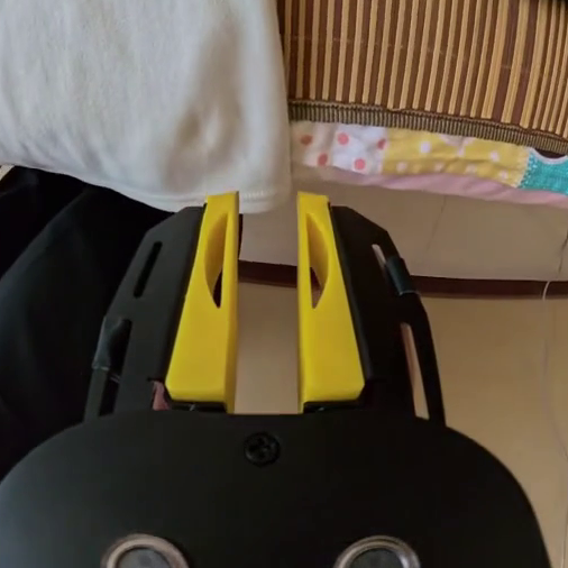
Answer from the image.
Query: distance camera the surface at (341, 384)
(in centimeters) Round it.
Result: The surface at (341, 384) appears at a camera distance of 7 cm.
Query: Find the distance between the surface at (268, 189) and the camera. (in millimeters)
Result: Looking through the camera, the surface at (268, 189) is about 219 mm away.
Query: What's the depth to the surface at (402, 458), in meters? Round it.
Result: The surface at (402, 458) appears at a camera distance of 0.05 m.
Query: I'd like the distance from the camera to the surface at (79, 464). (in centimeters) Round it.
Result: The camera sees the surface at (79, 464) at a depth of 5 cm.
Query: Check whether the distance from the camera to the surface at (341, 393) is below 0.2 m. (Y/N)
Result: Y.
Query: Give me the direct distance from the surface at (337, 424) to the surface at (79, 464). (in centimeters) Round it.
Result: The estimated distance from the surface at (79, 464) to the surface at (337, 424) is 5 cm.
